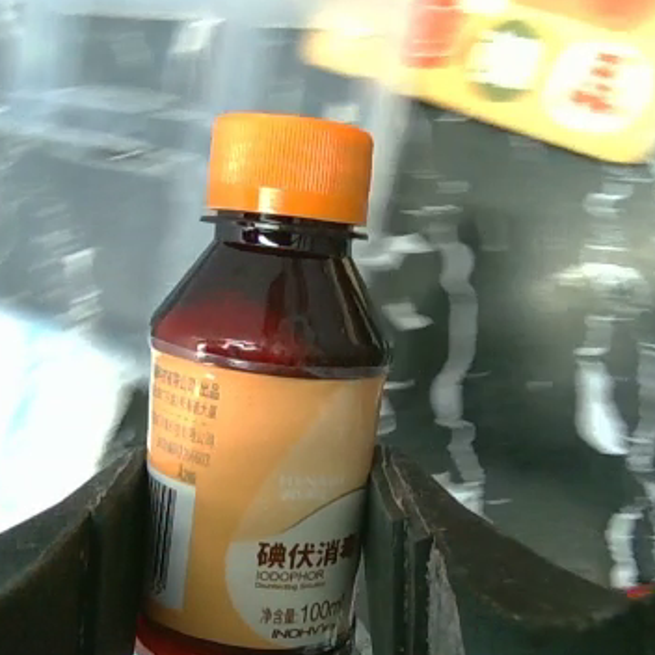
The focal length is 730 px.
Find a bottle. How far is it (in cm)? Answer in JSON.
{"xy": [272, 352], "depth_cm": 11.3}
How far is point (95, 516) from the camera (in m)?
0.101
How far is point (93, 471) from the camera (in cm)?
26.0
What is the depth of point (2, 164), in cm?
30.0
